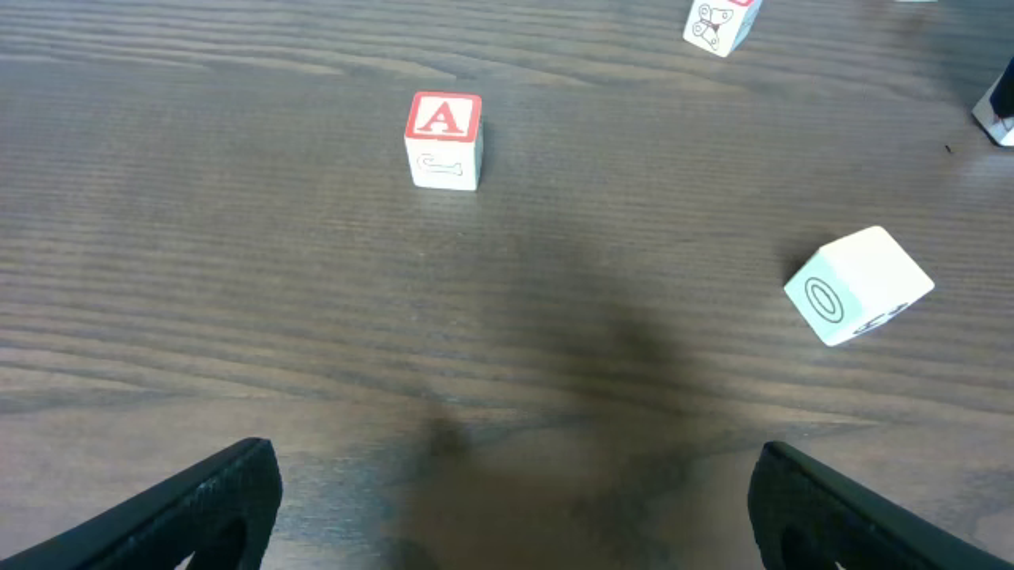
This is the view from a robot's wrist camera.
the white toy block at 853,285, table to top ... 1.2 inches
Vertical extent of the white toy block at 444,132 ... 1.3 inches
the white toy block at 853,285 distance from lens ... 7.2 inches
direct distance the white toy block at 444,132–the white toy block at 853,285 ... 6.5 inches
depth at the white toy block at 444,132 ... 8.4 inches
